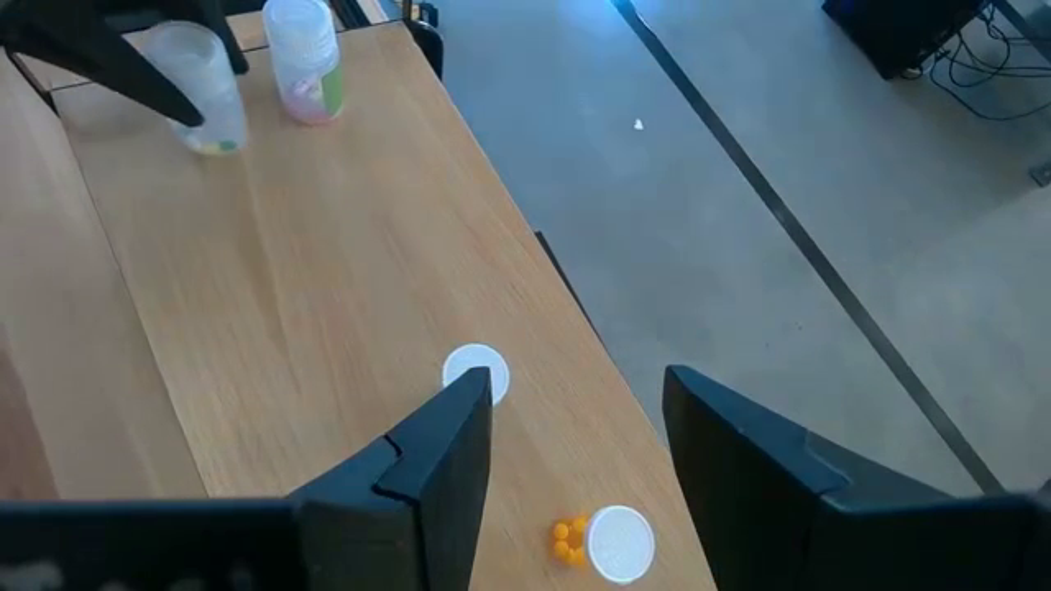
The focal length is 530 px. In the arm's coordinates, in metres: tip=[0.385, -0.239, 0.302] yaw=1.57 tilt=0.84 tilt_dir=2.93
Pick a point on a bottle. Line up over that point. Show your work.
Bottle: at (312, 82)
Where the gripper would land: (479, 481)
Error right in the image ≈ -0.107 m
Error up in the image ≈ 0.199 m
Image right, in the arm's axes = (cos(yaw), sin(yaw)) = (cos(1.57), sin(1.57)) = (0.001, 1.000)
Image up, in the arm's axes = (-sin(yaw), cos(yaw)) = (-1.000, 0.001)
Move = error right × image right + error up × image up = -0.107 × (0.001, 1.000) + 0.199 × (-1.000, 0.001) = (-0.199, -0.107) m
Target = tip + move = (0.385, -0.239) + (-0.199, -0.107) = (0.186, -0.346) m
Distance to move = √((-0.199)² + (-0.107)²) = 0.226 m
Lined up to begin with (within 0.02 m)? 0.226 ≥ 0.02, so no
